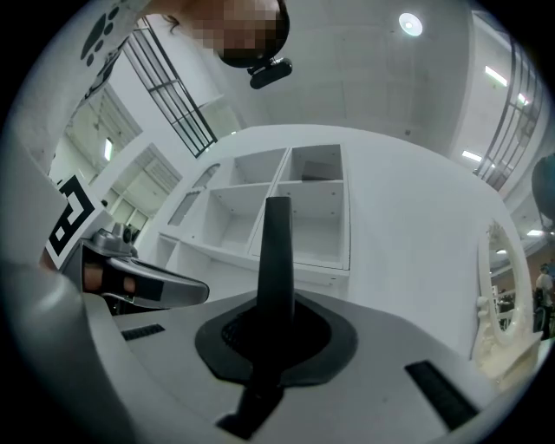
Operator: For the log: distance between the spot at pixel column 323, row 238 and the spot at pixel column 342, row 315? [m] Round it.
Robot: 0.60
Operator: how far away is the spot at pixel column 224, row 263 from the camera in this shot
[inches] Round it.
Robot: 27
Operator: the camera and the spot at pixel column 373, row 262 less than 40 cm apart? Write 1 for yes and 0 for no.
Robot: 0
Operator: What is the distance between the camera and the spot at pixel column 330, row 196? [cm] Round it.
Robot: 55
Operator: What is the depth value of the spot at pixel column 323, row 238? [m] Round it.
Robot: 0.63
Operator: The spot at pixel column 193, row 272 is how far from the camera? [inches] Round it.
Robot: 24
